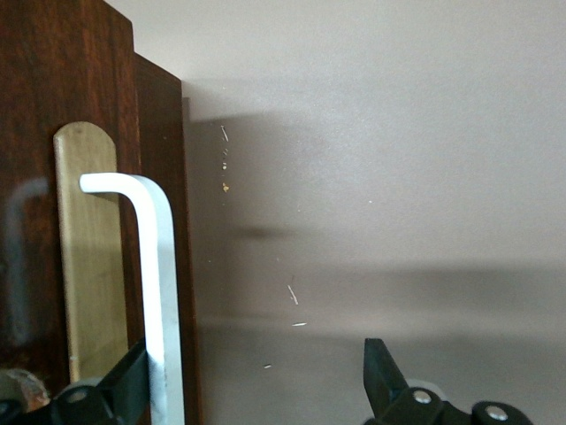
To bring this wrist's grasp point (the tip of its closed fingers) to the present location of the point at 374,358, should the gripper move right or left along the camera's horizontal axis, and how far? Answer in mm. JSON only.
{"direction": "right", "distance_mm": 44}

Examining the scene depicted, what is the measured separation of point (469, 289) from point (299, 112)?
0.587 ft

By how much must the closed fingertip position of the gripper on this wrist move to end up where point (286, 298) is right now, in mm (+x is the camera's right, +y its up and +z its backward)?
(11, -4, -112)

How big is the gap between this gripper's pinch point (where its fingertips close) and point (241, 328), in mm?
130

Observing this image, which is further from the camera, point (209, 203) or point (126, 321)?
point (209, 203)

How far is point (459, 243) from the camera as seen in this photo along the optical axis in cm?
24.0

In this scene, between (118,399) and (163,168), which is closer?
(118,399)

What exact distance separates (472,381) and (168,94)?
0.310 meters

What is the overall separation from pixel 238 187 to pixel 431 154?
0.148 m

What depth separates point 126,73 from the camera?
172 millimetres

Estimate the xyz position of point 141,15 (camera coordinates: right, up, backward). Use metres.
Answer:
(-0.123, 0.172, -0.291)

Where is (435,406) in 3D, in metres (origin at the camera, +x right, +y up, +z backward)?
(0.044, -0.055, -0.099)

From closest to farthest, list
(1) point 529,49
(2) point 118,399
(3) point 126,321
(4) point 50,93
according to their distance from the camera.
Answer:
1. (2) point 118,399
2. (4) point 50,93
3. (3) point 126,321
4. (1) point 529,49

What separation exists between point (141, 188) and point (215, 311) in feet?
0.613

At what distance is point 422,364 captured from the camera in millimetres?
252

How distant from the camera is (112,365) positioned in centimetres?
14.9

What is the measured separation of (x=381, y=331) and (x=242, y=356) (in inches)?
4.62

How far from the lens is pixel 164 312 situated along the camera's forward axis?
12.9 cm

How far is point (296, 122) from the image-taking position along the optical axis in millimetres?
265

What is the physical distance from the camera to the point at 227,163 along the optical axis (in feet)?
0.923

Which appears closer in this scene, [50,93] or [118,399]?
[118,399]

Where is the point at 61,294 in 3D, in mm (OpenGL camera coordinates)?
(-89, -31, -134)

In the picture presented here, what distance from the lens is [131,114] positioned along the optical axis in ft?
0.572

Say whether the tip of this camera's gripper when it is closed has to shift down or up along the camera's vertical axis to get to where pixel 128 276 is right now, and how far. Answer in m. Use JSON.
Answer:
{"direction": "up", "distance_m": 0.033}

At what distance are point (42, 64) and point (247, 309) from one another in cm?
21.4

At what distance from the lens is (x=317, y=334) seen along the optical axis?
0.890 feet

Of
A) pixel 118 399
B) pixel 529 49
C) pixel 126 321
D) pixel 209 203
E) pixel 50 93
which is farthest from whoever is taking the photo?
pixel 209 203
